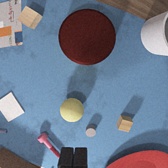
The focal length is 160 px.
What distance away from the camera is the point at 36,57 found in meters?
0.257

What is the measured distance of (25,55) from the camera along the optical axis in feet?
0.840

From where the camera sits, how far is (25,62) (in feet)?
0.849

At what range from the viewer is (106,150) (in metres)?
0.297

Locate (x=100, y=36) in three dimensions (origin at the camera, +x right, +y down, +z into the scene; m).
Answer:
(0.024, -0.068, 0.214)

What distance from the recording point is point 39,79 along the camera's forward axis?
0.265 meters

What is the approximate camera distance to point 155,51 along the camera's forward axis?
8.71 inches

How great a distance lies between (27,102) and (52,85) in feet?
0.202

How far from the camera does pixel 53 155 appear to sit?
0.302 meters

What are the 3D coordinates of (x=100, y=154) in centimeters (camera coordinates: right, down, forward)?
(3.4, 14.7, 30.0)

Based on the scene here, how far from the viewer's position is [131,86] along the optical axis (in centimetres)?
26.6

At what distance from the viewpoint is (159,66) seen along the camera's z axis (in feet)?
0.843

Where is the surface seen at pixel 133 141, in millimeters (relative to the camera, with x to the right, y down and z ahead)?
(102, 118, 292)
